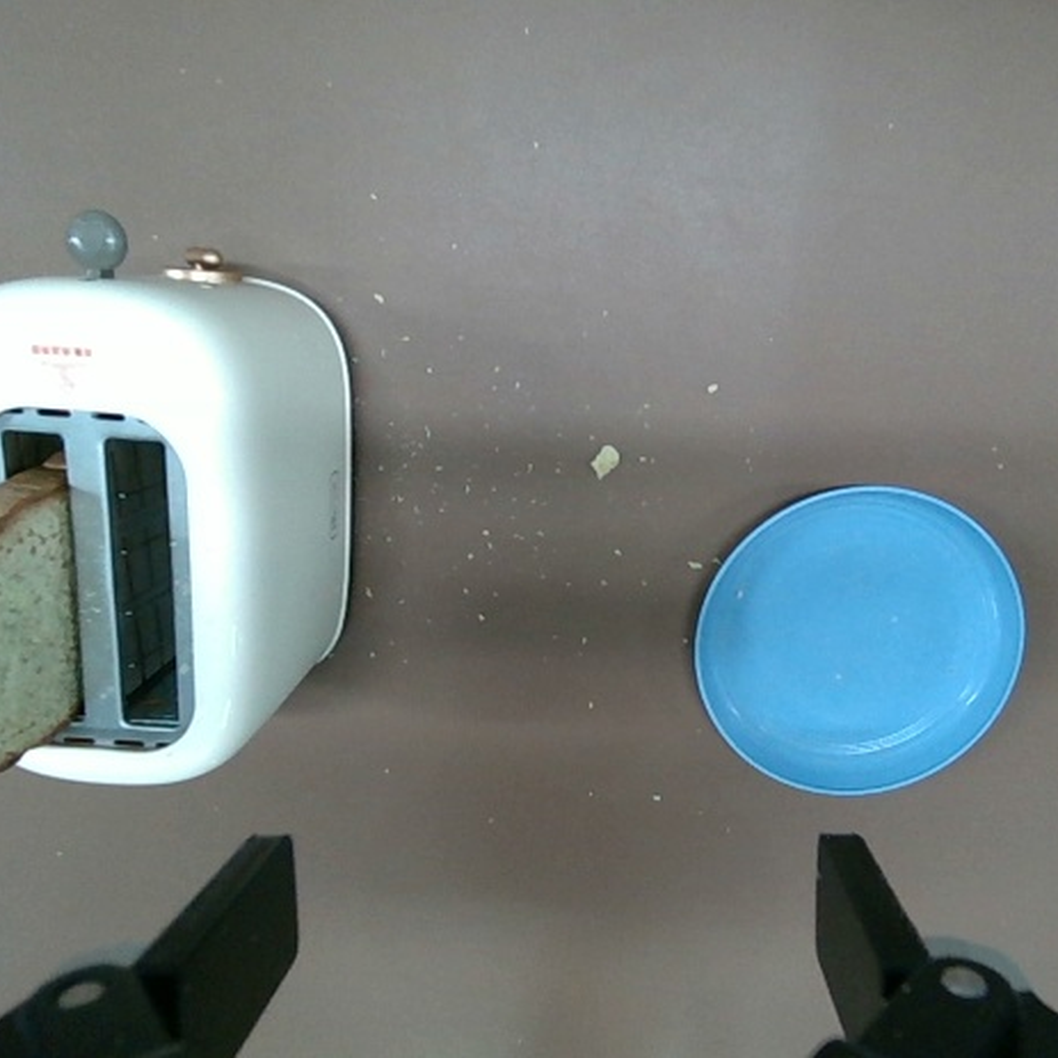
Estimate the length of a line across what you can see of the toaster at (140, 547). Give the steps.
Physical size ≈ 21.8 cm
Edges: (140, 277), (140, 782)
Apparent size = 782 - 277 = 505 px
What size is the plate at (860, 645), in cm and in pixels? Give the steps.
Physical size ≈ 19.7 cm
Edges: (695, 640), (1022, 640)
Apparent size = 1022 - 695 = 327 px
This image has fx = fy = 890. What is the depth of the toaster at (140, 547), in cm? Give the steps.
Distance from the camera = focal length · physical size / apparent size = 890 · 21.8 / 505 = 38.4 cm
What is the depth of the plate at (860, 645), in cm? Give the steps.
Distance from the camera = focal length · physical size / apparent size = 890 · 19.7 / 327 = 53.6 cm
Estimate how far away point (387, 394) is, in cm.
50.8
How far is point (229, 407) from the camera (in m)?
0.358
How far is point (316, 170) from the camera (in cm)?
47.8
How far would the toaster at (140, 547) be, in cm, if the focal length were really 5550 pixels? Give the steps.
Distance from the camera = focal length · physical size / apparent size = 5550 · 21.8 / 505 = 239.6 cm
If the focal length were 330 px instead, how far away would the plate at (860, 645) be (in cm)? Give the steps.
Distance from the camera = focal length · physical size / apparent size = 330 · 19.7 / 327 = 19.9 cm
